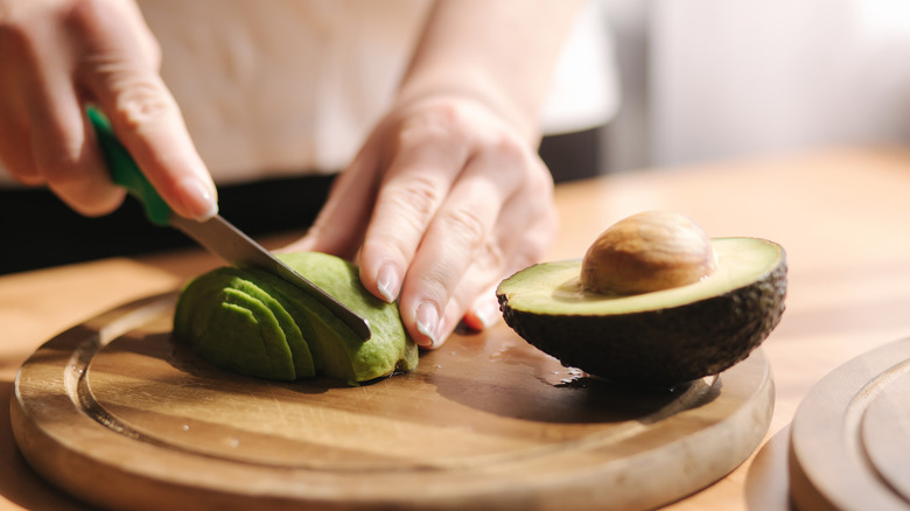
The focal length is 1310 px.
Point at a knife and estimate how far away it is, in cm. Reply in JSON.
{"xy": [209, 229], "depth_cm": 53.0}
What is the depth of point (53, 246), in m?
0.74
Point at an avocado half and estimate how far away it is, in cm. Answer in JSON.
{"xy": [652, 317], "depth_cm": 43.1}
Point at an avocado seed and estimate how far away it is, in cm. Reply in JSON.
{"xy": [648, 254], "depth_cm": 44.7}
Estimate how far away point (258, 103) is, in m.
0.79
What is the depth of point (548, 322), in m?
0.45
